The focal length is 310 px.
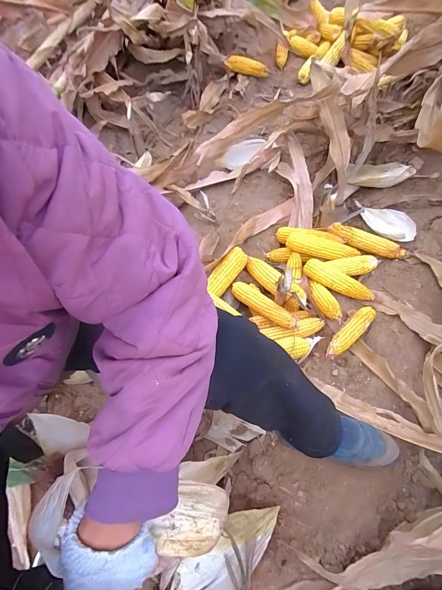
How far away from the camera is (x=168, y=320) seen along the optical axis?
0.224 m

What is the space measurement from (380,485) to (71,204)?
2.273 ft

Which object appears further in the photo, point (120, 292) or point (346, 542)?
point (346, 542)

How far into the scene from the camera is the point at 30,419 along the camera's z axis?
13.32 inches

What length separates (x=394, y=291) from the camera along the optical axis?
0.784m

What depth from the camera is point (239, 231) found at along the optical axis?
2.986 ft

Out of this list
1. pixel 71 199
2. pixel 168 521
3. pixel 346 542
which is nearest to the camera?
pixel 71 199

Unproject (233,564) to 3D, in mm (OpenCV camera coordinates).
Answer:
(23, 486, 498)

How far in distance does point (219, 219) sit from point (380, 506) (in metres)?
0.867

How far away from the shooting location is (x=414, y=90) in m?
1.209

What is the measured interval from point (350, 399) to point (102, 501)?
1.683 feet

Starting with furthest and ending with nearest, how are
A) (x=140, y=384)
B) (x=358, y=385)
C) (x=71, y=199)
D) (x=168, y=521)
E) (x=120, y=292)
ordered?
(x=358, y=385) > (x=168, y=521) > (x=140, y=384) > (x=120, y=292) > (x=71, y=199)

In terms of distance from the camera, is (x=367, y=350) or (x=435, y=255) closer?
(x=367, y=350)

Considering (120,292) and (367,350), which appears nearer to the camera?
(120,292)

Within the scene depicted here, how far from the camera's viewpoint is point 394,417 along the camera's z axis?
1.943 feet

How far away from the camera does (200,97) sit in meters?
1.283

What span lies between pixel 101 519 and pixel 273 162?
1096 mm

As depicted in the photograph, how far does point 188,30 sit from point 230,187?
547mm

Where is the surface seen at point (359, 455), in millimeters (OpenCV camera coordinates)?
(261, 304, 538)

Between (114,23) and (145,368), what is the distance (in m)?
1.277

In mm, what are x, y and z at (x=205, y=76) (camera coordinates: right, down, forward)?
(-62, -911, 1416)

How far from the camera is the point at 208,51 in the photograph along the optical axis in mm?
1187

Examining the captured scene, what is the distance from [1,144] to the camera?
0.462ft
